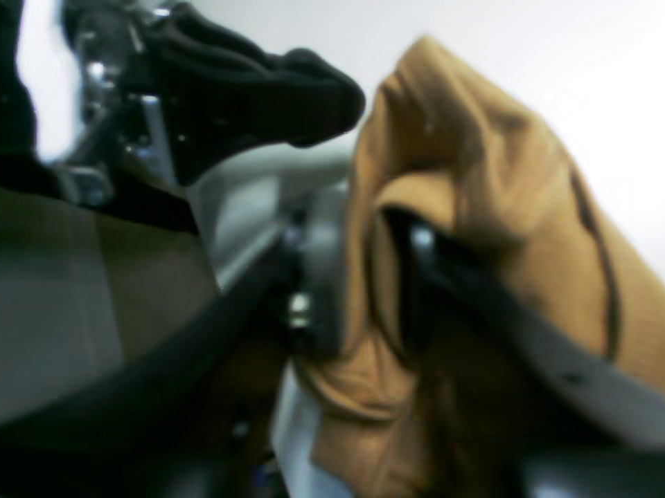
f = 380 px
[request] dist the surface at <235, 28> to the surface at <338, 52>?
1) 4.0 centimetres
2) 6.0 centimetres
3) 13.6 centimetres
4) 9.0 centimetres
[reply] 4
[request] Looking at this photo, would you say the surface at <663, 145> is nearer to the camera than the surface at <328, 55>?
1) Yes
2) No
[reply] 1
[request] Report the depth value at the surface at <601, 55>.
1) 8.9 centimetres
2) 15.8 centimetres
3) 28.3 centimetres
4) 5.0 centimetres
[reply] 2
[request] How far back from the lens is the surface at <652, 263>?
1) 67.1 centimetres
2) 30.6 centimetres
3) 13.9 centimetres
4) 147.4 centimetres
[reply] 3
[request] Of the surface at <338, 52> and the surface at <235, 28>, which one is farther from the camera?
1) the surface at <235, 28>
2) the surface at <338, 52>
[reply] 1
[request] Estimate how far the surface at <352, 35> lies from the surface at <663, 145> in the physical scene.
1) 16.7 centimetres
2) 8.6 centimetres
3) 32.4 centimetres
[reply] 1
